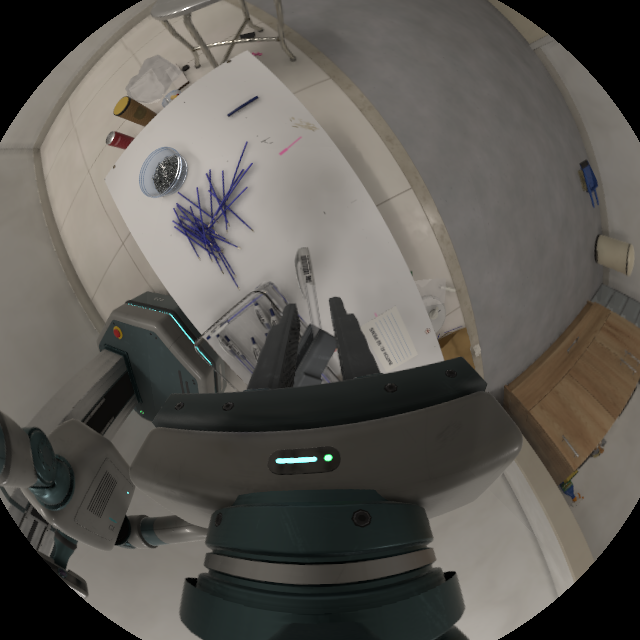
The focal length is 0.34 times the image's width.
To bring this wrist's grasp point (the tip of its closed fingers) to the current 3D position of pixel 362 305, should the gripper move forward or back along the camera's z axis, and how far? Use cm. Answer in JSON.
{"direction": "forward", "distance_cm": 17.0}

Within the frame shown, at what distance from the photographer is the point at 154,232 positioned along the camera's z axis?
305mm

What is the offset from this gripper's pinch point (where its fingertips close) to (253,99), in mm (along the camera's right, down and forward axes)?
(-103, -353, 11)

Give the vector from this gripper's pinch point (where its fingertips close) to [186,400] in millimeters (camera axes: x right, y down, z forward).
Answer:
(-50, 41, -132)

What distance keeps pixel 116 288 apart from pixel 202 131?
0.923 meters

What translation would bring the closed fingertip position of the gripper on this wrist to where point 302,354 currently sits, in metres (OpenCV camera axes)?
(-0.013, 0.043, 0.018)

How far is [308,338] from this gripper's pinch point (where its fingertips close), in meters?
0.032

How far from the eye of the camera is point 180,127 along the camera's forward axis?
22.8 cm

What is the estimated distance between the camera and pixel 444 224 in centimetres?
68.3

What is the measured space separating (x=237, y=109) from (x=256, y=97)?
0.037 m

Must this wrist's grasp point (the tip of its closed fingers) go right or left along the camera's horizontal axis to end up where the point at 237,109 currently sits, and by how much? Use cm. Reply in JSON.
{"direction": "left", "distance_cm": 13.0}

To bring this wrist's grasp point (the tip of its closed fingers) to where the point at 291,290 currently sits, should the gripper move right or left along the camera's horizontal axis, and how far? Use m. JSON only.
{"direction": "left", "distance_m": 0.042}

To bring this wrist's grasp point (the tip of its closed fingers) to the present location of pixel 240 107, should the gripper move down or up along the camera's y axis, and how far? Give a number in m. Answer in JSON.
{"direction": "up", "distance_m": 0.340}

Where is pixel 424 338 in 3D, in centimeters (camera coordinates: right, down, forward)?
(21.1, 3.7, 41.0)

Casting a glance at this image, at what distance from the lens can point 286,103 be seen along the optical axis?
0.231 meters

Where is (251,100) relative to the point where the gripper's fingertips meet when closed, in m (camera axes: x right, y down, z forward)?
(-0.107, -0.351, 0.012)

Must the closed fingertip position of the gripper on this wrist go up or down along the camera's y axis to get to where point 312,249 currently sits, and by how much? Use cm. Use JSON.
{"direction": "up", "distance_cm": 10.4}

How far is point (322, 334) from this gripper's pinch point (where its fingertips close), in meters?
0.023

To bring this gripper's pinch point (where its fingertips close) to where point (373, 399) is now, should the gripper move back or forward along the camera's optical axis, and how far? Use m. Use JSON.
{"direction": "back", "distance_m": 0.141}

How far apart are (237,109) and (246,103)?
18 mm
